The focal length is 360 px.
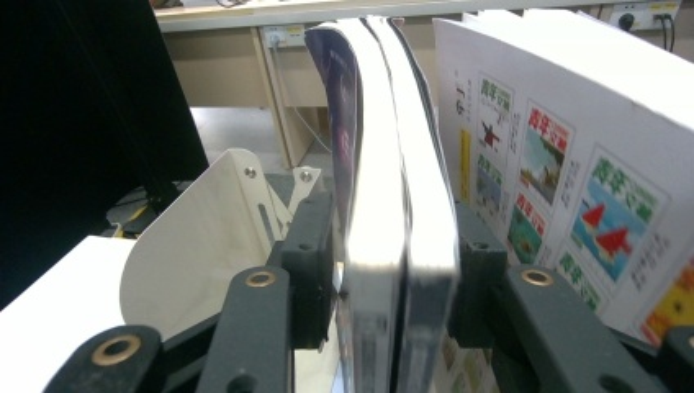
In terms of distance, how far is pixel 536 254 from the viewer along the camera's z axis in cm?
13.5

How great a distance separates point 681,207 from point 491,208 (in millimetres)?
97

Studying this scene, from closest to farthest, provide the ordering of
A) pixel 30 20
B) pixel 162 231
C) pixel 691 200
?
1. pixel 691 200
2. pixel 162 231
3. pixel 30 20

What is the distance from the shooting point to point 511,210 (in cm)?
15.1

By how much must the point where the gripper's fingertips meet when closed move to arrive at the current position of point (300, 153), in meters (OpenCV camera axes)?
(-0.244, -0.231, 1.691)

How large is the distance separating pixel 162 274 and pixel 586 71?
0.23 m

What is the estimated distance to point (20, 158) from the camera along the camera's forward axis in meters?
1.08

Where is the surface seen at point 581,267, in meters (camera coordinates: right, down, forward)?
(0.072, 0.022, 0.108)

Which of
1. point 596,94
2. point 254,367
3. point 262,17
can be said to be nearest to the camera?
point 254,367

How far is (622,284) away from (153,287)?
226 mm

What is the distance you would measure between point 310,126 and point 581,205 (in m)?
1.76

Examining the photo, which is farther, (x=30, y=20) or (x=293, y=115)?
(x=293, y=115)

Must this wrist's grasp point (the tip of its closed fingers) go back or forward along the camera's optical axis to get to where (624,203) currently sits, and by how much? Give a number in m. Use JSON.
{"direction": "back", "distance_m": 0.024}

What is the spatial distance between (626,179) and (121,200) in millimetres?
1709

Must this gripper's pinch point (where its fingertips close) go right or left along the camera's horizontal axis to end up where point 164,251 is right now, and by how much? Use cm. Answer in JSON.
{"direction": "left", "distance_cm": 12.1}

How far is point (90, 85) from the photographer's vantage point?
1.21 m

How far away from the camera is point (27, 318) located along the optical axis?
38.5 cm

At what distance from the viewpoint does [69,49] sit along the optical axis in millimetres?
1128

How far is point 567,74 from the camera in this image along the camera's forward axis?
0.328ft

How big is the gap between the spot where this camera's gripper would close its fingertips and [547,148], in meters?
0.06

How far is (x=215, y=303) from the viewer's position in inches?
10.92

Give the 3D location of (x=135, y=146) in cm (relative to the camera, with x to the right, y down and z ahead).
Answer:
(-79.7, -19.2, 133.1)

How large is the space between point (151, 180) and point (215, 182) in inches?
53.71

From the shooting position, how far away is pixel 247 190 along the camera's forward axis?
29.7 centimetres

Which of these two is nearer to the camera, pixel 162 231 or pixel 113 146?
pixel 162 231

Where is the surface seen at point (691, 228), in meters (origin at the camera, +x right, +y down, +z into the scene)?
(0.070, 0.006, 0.072)
